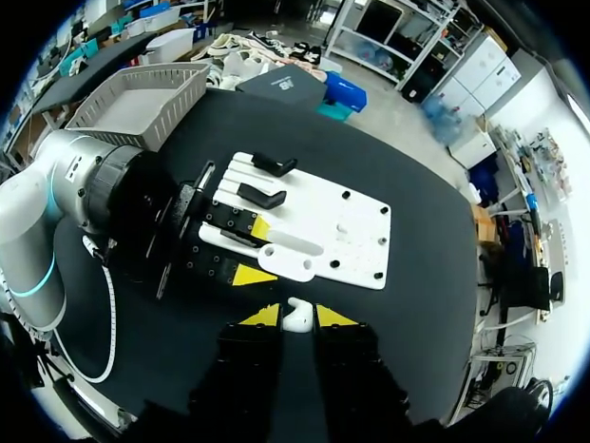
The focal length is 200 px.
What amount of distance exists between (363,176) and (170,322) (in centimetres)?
41.7

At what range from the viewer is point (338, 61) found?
2.163 metres

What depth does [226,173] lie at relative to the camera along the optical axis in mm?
302

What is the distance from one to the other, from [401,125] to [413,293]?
221.9cm

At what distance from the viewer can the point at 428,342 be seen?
0.928 feet

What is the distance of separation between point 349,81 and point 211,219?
102.30 inches

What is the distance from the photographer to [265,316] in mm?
87

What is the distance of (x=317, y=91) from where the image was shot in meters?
0.671

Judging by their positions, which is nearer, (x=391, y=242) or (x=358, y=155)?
(x=391, y=242)

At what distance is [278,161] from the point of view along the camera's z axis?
1.117ft

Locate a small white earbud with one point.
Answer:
[296, 316]

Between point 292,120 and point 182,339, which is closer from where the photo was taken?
point 182,339

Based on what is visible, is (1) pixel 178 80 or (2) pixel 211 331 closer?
(2) pixel 211 331

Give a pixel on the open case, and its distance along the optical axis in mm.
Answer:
[287, 263], 164 mm

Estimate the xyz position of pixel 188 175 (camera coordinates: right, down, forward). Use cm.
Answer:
(-17.7, -7.8, 29.5)

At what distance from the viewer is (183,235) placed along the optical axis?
155mm

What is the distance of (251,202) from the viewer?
293mm

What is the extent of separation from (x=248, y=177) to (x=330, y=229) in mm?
153

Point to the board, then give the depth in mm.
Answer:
(337,224), 311 mm

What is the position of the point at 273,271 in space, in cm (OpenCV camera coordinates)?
(-1.8, 4.1, 16.0)
